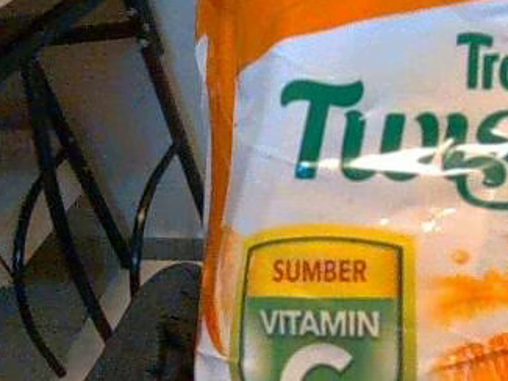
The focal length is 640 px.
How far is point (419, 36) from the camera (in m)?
0.060
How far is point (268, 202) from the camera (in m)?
0.062
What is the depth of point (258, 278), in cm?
6.2
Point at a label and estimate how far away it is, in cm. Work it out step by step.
Location: (325, 319)
Endpoints: (235, 357), (413, 357)
Apparent size = 413 - 235 = 178 px
True size ≈ 1.7 cm
Distance = focal length * true size / apparent size = 640 * 1.7 / 178 = 6.1 cm
